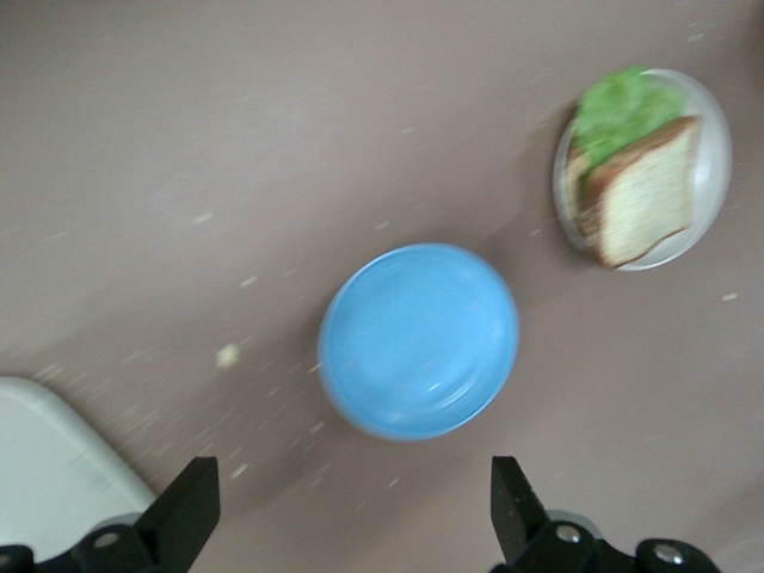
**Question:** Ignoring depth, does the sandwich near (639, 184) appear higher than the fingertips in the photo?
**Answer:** yes

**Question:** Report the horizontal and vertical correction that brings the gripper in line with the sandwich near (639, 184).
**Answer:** 245 millimeters to the right / 138 millimeters up

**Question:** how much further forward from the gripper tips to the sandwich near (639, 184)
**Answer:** around 276 millimeters

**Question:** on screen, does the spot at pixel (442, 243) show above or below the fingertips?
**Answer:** above

